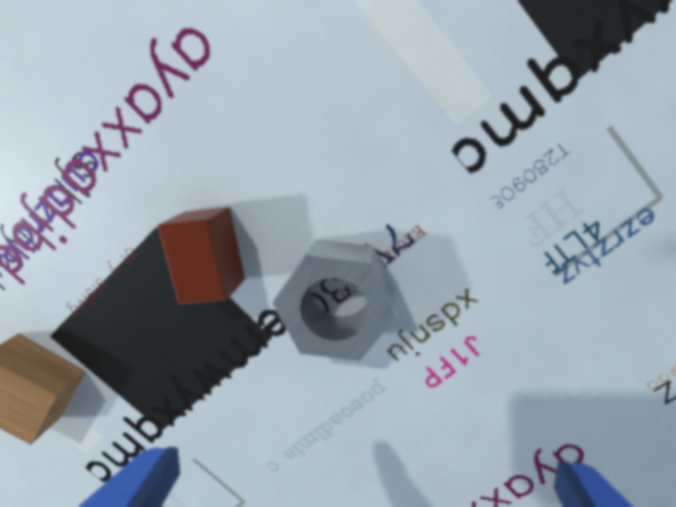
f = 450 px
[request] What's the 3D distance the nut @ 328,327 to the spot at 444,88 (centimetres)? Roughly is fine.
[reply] Roughly 10 cm.
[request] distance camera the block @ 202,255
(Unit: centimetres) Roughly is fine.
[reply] The camera is 16 cm from the block @ 202,255.
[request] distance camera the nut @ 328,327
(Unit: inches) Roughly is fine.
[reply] It's 7 in away.
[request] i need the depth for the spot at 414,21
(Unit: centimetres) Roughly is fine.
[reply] About 15 cm from the camera.
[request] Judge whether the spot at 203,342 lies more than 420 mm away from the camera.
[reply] No
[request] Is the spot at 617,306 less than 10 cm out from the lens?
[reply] No
